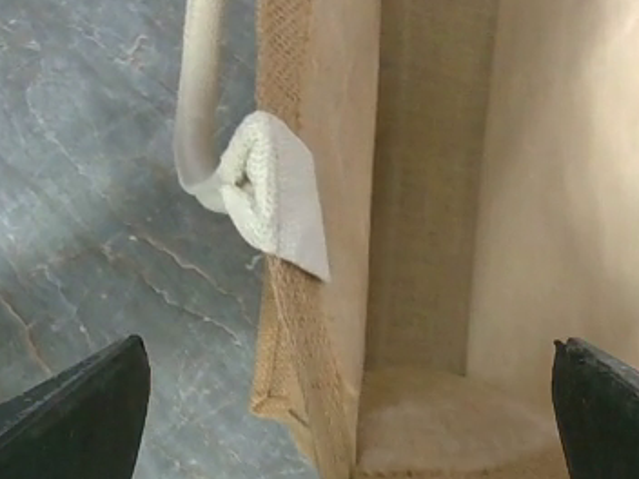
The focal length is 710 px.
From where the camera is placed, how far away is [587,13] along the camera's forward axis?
0.938 feet

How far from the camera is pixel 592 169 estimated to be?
276 mm

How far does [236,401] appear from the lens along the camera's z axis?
410 mm

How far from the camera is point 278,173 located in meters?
0.181

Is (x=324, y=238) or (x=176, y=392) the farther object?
(x=176, y=392)

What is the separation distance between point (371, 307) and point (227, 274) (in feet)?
0.287

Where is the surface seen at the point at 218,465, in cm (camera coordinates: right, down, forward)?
(-5.8, 13.0, 40.4)

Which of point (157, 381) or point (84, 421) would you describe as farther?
point (157, 381)

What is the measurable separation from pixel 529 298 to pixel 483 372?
75 mm

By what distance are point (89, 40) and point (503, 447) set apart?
1.121ft

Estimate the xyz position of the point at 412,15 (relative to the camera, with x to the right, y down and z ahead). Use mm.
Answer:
(59, -141, 453)

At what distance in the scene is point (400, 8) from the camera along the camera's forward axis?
45.2 centimetres

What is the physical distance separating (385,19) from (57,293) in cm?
25.8

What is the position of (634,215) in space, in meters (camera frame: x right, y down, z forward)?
(0.115, -0.009, 0.253)

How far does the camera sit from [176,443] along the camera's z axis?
1.325 feet

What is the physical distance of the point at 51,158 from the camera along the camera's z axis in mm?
419

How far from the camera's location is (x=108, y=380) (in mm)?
127

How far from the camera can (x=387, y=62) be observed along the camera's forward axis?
1.463 feet

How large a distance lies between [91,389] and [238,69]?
0.342 m

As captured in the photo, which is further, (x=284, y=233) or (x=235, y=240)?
(x=235, y=240)

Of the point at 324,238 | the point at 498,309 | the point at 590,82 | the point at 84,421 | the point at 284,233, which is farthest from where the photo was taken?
the point at 498,309

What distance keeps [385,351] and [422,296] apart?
40 mm

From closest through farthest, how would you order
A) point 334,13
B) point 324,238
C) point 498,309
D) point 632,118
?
point 324,238, point 334,13, point 632,118, point 498,309
